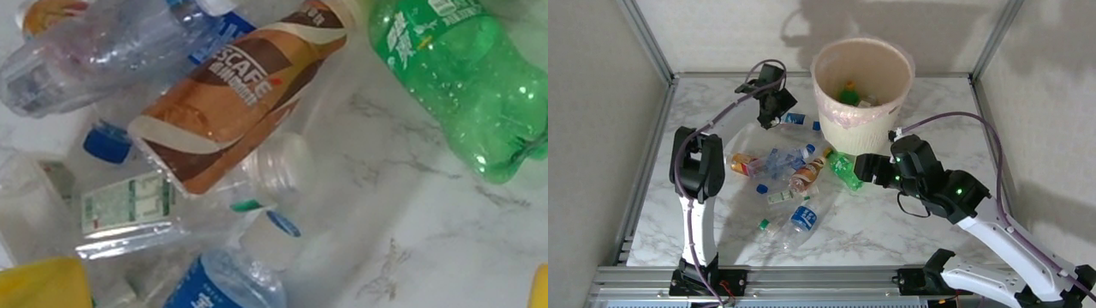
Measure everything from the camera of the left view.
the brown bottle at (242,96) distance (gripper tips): 9 inches.
